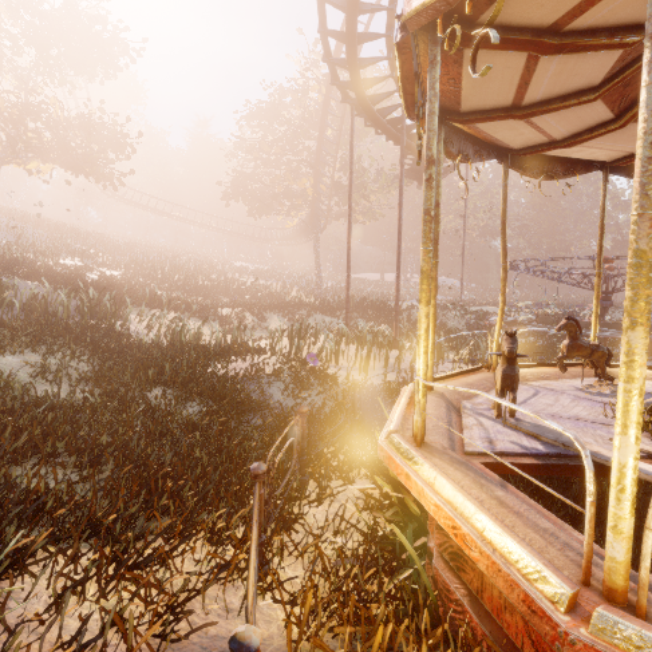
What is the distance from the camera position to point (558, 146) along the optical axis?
5806mm

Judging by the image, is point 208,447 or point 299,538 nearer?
point 299,538

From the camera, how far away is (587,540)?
1.95 metres

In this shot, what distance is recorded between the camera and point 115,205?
189 feet

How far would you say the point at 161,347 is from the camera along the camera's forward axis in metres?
12.1

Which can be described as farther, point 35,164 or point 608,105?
point 35,164

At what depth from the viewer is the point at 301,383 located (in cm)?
1007

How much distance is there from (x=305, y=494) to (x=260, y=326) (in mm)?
16156

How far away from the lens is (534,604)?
189cm

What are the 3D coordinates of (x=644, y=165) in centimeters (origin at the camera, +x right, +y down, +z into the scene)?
(127, -64, 169)

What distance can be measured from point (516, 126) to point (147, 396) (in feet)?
23.2

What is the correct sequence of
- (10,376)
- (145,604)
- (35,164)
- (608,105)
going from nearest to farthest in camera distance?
(145,604), (608,105), (10,376), (35,164)

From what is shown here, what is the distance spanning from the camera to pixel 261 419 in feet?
27.5

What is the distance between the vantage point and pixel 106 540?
3928mm

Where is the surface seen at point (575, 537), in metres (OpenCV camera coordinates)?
(1.49, 1.26, 2.57)

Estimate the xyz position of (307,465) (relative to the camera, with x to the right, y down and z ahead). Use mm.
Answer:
(-298, 2211, 6856)

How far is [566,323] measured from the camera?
6.28 metres

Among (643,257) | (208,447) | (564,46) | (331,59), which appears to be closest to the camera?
(643,257)

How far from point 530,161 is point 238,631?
737 centimetres

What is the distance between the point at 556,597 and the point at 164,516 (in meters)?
4.09

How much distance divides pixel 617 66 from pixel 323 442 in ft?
21.8

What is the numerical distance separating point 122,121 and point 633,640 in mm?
94170

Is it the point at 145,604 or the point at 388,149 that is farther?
the point at 388,149
